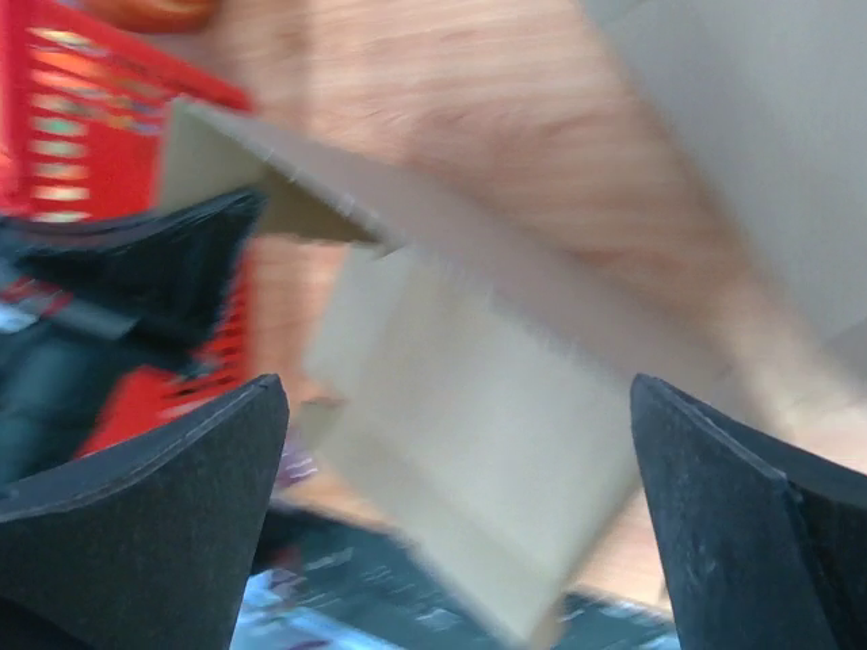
Is the gap between the fingertips and the basket seen at (90, 81) smaller than 27 cm?

No.

Estimate how much forward motion is left before the fingertips come level with the cardboard seen at (481, 348). A rough figure will do.

21 cm.

is the gripper right of the cardboard seen at (481, 348)

No.

